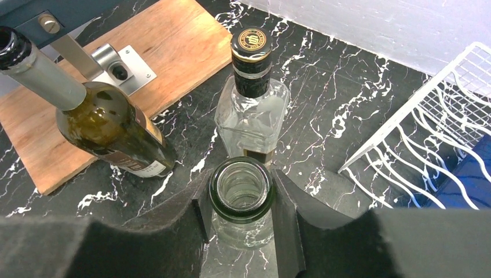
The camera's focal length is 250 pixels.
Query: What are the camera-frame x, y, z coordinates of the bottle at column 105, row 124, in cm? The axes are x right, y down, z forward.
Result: (-13.7, -1.6, 24.2)
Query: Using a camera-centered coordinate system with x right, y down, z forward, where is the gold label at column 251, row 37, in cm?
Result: (0.4, -7.0, 16.7)
